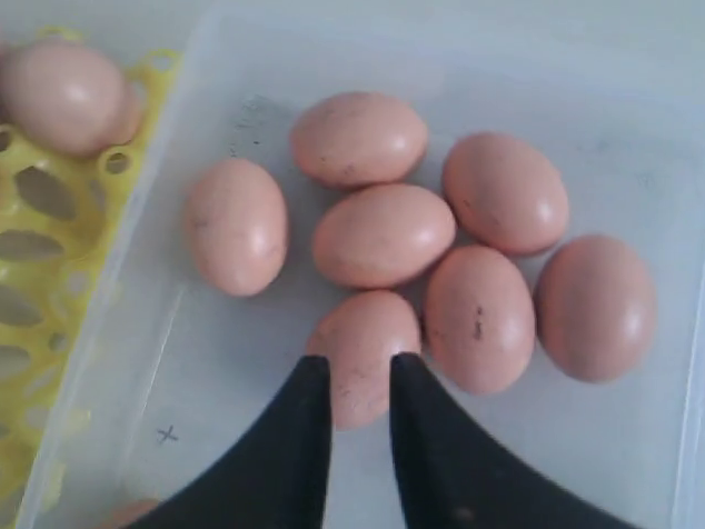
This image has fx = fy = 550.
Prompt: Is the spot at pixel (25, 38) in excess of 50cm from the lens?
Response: No

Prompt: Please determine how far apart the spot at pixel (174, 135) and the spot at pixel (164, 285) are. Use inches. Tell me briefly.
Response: distance from the spot at pixel (174, 135) to the spot at pixel (164, 285) is roughly 2.7in

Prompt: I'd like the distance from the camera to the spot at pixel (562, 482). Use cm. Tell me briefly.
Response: The depth of the spot at pixel (562, 482) is 22.9cm.

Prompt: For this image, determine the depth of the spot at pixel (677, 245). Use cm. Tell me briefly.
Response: From the viewpoint of this photo, the spot at pixel (677, 245) is 24.3cm away.

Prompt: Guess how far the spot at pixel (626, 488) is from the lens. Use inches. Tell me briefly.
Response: The range from the camera to the spot at pixel (626, 488) is 8.9in.

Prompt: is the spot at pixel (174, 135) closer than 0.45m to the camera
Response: Yes

